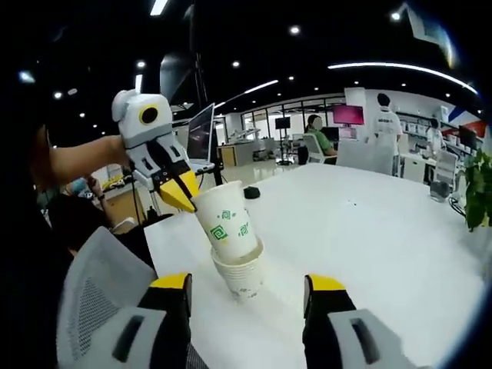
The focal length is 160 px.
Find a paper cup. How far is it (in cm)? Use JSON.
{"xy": [223, 215], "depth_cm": 17.8}
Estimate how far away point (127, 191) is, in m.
1.53
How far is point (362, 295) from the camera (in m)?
0.19
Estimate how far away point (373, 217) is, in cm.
39.8
